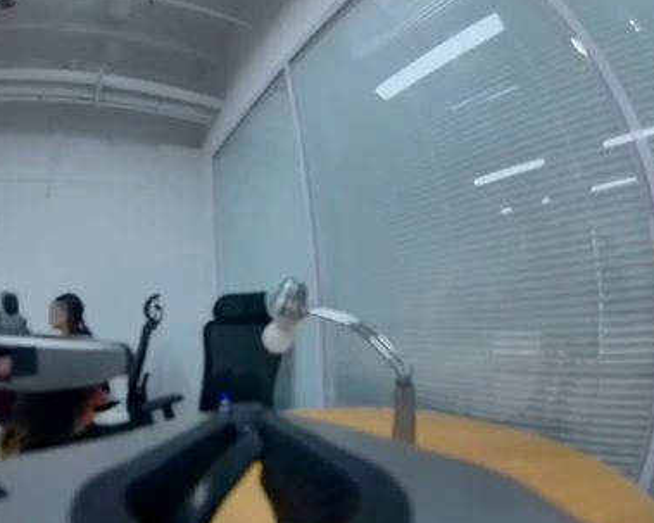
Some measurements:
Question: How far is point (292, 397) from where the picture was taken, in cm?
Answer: 120.8 centimetres

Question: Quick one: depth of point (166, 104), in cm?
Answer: 172.3 centimetres

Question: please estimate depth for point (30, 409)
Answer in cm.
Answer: 8.0 centimetres

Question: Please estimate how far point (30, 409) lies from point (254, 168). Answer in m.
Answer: 1.631 metres

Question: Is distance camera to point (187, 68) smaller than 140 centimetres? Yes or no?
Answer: No

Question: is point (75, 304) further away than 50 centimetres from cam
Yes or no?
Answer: Yes

